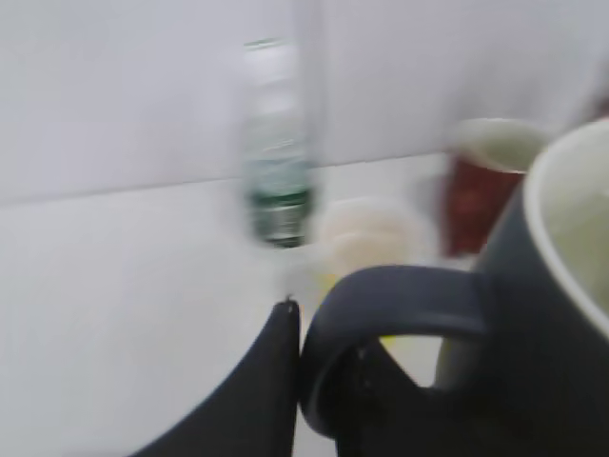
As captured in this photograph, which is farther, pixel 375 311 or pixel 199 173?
pixel 199 173

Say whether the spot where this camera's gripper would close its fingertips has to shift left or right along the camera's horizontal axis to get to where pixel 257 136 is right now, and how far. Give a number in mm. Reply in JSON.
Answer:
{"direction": "left", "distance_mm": 35}

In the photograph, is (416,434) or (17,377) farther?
(17,377)

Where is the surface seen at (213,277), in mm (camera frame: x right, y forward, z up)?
(-73, 375, -52)

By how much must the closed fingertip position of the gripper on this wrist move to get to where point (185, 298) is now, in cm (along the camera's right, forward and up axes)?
(-9.4, 24.0, -3.0)

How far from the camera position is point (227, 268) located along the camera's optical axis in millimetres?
383

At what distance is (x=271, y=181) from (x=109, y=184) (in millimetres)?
212

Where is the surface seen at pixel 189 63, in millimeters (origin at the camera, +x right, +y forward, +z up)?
(-97, 397, 126)

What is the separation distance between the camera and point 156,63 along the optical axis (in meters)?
0.392

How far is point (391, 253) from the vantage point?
0.308 metres

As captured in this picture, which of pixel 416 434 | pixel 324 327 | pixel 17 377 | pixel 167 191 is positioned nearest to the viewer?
pixel 416 434

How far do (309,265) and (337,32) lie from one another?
20.0cm

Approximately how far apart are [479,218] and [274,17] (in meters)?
0.229

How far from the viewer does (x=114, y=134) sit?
1.397 feet

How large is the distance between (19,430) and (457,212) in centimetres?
31.7

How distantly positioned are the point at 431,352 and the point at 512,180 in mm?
135

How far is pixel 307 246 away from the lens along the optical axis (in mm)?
371

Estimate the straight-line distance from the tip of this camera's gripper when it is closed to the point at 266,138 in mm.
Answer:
216

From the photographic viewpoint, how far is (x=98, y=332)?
0.336 m

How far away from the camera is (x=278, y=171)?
32.4cm

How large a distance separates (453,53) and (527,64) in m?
0.082

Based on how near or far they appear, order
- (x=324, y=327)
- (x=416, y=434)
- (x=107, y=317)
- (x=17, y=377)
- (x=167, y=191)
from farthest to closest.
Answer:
1. (x=167, y=191)
2. (x=107, y=317)
3. (x=17, y=377)
4. (x=324, y=327)
5. (x=416, y=434)

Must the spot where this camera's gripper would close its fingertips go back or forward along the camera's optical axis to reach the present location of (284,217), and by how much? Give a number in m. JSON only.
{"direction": "forward", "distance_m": 0.222}

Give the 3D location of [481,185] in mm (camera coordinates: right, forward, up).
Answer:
(129, 344, 20)

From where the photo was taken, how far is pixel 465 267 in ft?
1.239

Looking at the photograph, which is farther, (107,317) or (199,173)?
(199,173)

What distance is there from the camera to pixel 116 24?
0.367 m
